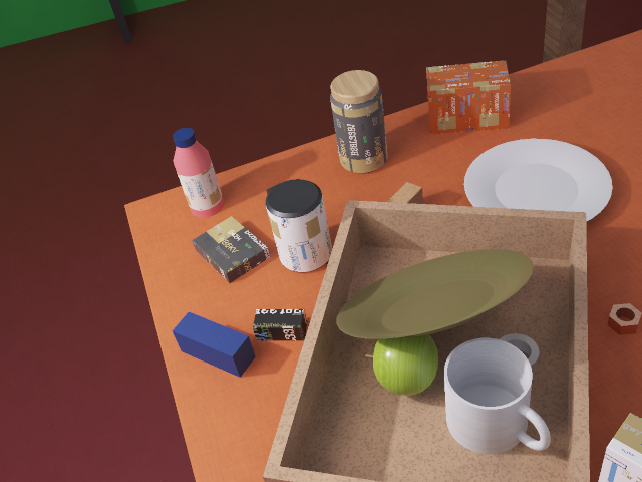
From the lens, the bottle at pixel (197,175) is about 1063 mm away.
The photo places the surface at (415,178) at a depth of 1114 mm.
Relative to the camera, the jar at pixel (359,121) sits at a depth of 1064 mm.
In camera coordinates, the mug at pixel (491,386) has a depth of 834 mm.
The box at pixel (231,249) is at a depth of 1030 mm.
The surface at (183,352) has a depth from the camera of 940 mm.
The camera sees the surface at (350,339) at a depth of 913 mm.
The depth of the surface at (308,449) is 815 mm.
